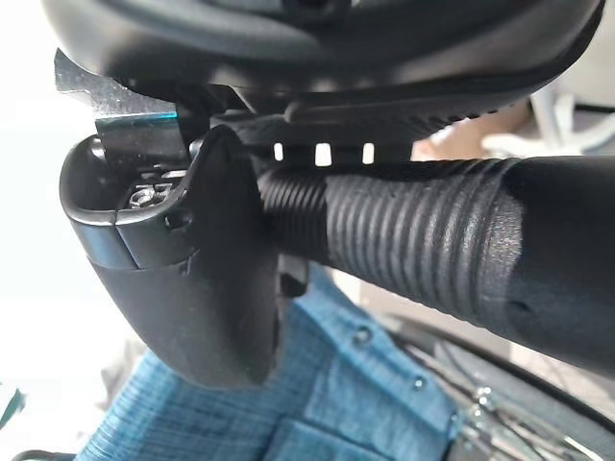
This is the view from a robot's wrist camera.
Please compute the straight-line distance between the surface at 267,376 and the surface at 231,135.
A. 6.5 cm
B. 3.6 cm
A
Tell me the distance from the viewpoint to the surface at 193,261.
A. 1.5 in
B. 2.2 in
B
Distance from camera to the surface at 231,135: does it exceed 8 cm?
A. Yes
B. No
B
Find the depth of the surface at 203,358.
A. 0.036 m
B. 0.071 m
B
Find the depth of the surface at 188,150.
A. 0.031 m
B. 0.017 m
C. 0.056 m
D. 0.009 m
C
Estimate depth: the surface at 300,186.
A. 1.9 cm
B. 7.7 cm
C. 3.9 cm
B
